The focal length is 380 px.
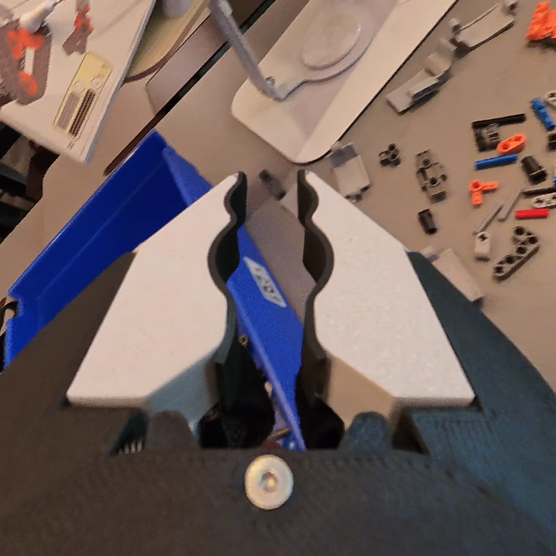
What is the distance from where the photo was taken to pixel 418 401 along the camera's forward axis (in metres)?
0.07

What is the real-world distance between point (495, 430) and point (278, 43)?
0.44 meters

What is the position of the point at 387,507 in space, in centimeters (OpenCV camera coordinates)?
(1.3, 2.7, 5.2)

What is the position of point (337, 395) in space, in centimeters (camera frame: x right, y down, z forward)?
(1.1, 2.0, 7.4)

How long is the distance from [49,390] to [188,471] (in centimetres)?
3.0

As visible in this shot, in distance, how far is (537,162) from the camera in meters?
0.22

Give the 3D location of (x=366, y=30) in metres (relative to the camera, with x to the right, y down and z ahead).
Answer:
(0.083, -0.231, 0.321)

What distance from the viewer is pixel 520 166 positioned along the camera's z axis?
23.3cm

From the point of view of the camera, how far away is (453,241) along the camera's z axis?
0.25 metres

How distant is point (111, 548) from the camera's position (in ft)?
0.16

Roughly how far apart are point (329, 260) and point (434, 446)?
44 mm

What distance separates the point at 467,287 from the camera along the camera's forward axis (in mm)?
233

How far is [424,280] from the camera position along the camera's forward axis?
0.287 ft

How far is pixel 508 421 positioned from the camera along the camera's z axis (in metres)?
0.07

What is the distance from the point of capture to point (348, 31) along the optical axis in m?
0.33
